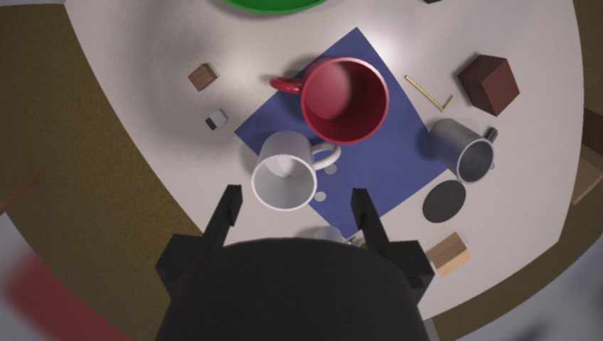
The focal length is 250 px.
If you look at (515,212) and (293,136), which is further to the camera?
(515,212)

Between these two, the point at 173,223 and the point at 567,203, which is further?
the point at 173,223

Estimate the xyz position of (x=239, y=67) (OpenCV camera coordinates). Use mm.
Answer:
(-80, -134, 296)

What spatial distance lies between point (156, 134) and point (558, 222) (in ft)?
3.482

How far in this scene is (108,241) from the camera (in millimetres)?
1712

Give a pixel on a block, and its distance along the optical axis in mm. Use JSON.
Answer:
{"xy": [203, 77], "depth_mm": 283}

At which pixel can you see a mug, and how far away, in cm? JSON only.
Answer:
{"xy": [340, 98], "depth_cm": 31.3}

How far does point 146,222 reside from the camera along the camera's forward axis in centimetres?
158.2

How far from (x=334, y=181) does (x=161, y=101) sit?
0.290 metres

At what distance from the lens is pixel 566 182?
389mm

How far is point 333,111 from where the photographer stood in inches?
12.64

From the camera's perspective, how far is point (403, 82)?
30.5 centimetres

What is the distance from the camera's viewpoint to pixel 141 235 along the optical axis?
1652mm

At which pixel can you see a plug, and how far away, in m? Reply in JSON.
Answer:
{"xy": [216, 119], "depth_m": 0.319}

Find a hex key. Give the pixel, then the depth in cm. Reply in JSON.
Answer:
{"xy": [428, 96], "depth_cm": 30.8}

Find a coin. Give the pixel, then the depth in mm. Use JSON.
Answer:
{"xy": [331, 169], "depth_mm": 364}

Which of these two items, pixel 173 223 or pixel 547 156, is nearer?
pixel 547 156

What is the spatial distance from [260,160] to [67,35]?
72.63 inches

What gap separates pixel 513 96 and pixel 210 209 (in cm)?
50.8

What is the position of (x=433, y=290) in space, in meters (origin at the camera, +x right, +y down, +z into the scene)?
(0.349, 0.319, 0.536)

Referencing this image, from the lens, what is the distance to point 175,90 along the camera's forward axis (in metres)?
0.306

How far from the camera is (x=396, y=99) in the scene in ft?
1.036
